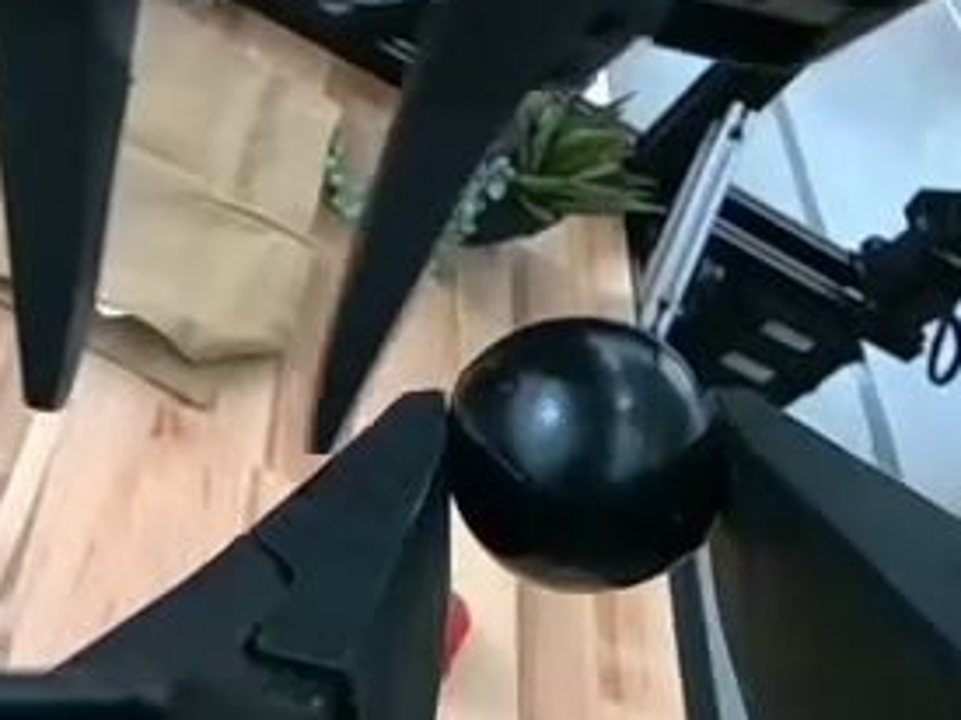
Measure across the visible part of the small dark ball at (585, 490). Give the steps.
Actual size ≈ 2.4 cm
Edge pixels: (585, 319), (585, 592)
Size in pixels = 592 - 319 = 273 px
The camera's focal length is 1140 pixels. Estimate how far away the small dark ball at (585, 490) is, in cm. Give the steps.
Depth = focal length · actual size / size in pixels = 1140 · 2.4 / 273 = 10.0 cm
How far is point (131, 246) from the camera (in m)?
0.503
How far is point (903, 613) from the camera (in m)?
0.066
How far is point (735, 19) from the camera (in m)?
0.173
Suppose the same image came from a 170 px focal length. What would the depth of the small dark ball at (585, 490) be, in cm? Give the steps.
Depth = focal length · actual size / size in pixels = 170 · 2.4 / 273 = 1.5 cm
